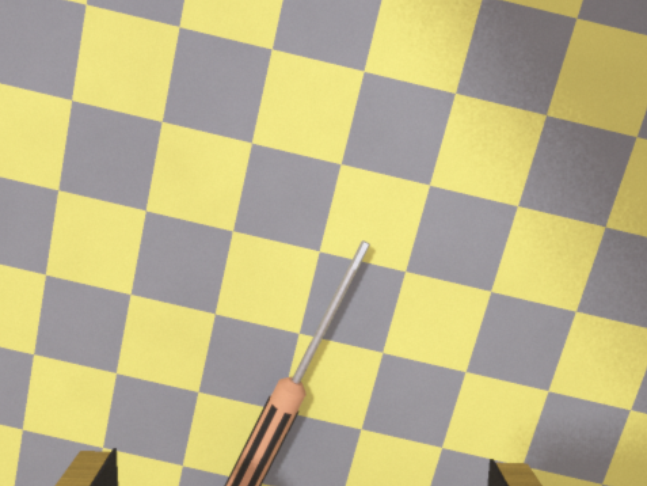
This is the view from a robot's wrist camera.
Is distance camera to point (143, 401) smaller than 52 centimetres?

yes

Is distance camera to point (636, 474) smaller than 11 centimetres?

no

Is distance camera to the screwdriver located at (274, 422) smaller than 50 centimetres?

yes

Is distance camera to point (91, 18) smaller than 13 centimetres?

no

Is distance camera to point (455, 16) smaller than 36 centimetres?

yes

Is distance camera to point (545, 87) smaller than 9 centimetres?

no

